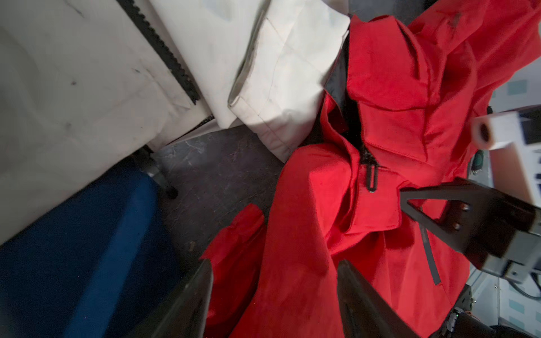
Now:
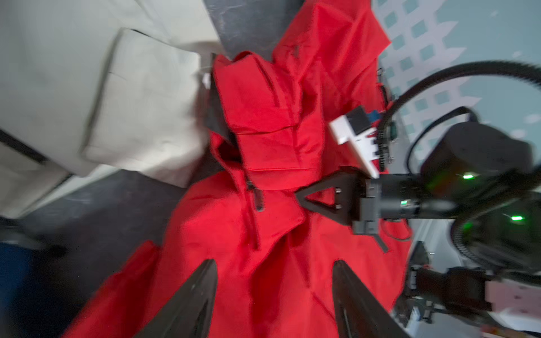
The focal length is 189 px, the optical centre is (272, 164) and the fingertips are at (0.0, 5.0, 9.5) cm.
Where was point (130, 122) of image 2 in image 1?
[269, 78]
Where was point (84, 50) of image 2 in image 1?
out of view
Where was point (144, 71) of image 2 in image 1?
[293, 25]
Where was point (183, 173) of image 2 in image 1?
[289, 147]
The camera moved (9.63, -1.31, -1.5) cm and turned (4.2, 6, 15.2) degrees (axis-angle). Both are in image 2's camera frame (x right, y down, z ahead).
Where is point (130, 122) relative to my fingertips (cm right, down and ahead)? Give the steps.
Same point in image 1: (269, 78)
Lens distortion: small
Without the rotation = (269, 78) rotated by (-4.2, -6, -15.2) degrees = (229, 99)
Shift in x = 229 - 130 = 99 px
Pixels from centre = 229 - 272 = -43 px
Depth = (focal length * move right - pixels from centre * move ahead) / shift = (189 * 9.63 - (-43) * (-1.5)) / 99 = (1820.07 - 64.5) / 99 = 1755.57 / 99 = 17.7 cm
Right of the camera ~ -13.3 cm
Down from the camera ~ -3.7 cm
Offset = (right, down, depth) - fingertips = (-13.3, -3.7, 17.7) - (0.0, 5.0, 9.5) = (-13.3, -8.7, 8.2) cm
Between the fingers? no
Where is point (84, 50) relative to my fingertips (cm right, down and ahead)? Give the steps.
Same point in image 1: out of view, so can't triangulate
Estimated depth ~ 15.2 cm
Right of the camera ~ -15.3 cm
Down from the camera ~ -8.6 cm
Offset = (right, down, depth) - fingertips = (-15.3, -8.6, 15.2) - (0.0, 5.0, 9.5) = (-15.3, -13.6, 5.7) cm
Between the fingers? no
